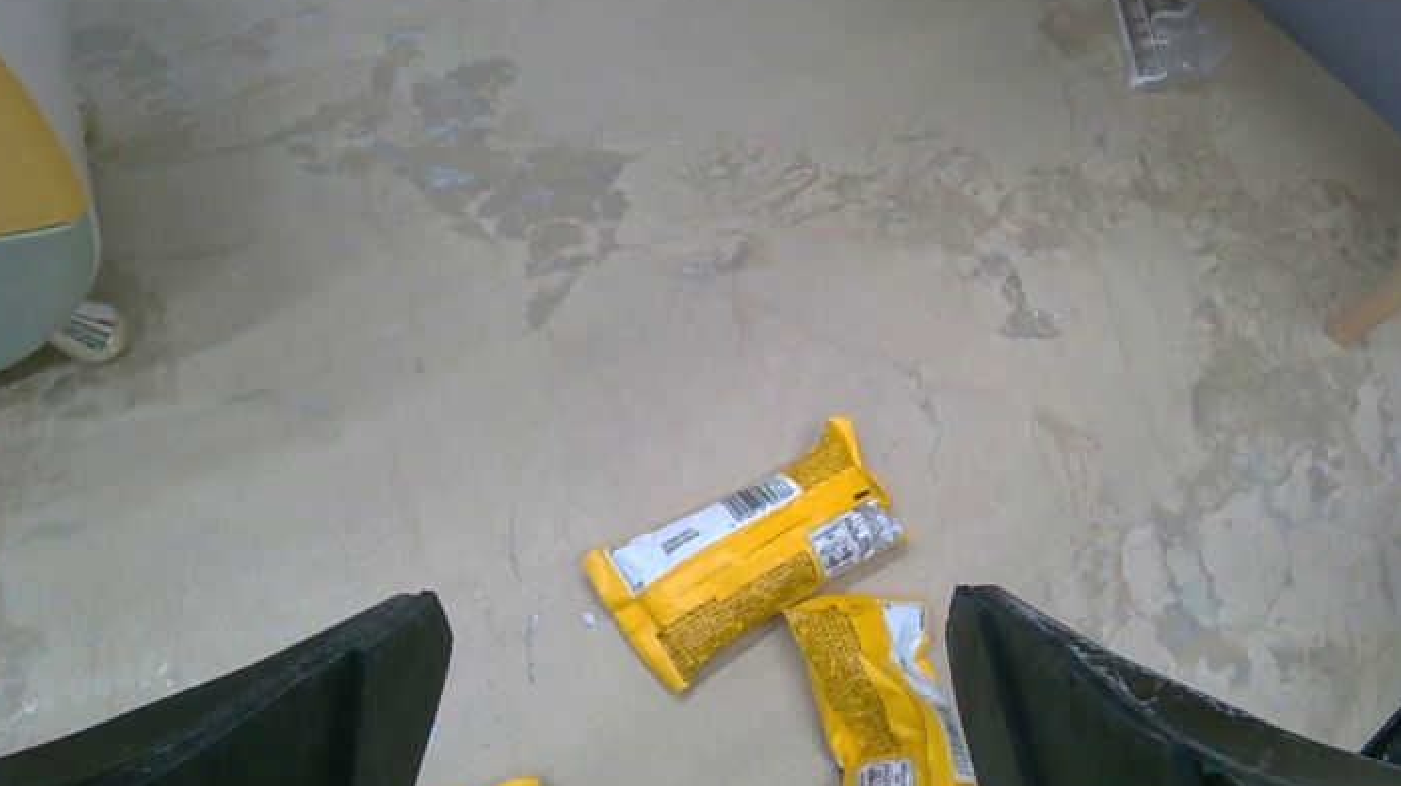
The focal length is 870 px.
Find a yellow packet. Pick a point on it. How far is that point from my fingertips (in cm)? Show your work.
Where the fingertips would meet: at (699, 608), depth ≈ 14.8 cm
Yellow packet: at (698, 579), depth ≈ 33.9 cm
Ahead = object depth - fingertip depth = 33.9 - 14.8 = 19.1 cm
Right of the fingertips ≈ -1.0 cm
Down from the fingertips ≈ 2.1 cm
Distance = sqrt(ahead^2 + right^2 + down^2) = sqrt(19.1^2 + (-1.0)^2 + 2.1^2) = 19.2 cm
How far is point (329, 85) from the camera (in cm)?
44.1
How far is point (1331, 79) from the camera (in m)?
0.588
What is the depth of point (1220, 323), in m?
0.474
